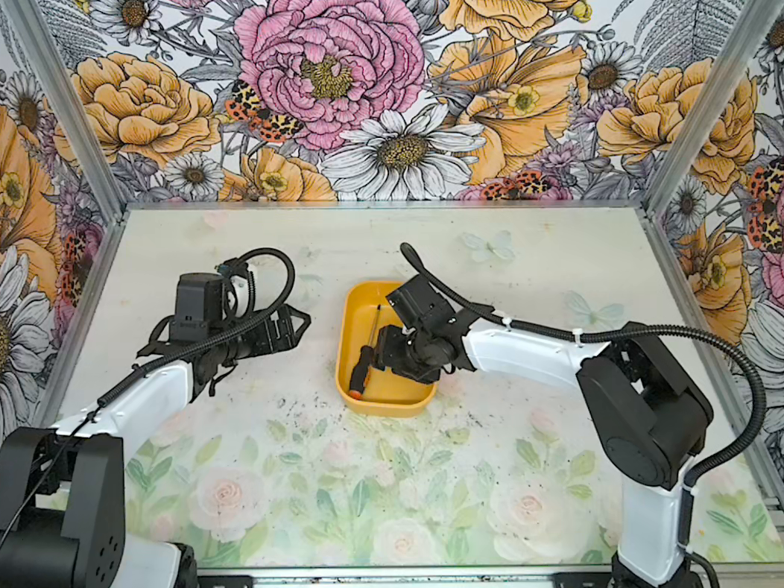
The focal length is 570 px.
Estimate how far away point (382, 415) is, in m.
0.926
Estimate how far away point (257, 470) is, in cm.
87.7
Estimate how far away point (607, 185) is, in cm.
125.5
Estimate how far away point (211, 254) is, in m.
1.165
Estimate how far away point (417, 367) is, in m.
0.821
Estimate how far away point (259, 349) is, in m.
0.812
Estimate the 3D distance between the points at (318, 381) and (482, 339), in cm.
39.3
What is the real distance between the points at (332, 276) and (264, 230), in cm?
19.7
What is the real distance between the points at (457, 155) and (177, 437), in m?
0.757
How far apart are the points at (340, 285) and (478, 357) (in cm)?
46.9
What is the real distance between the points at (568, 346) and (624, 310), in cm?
56.6
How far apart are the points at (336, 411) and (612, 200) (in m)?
0.807
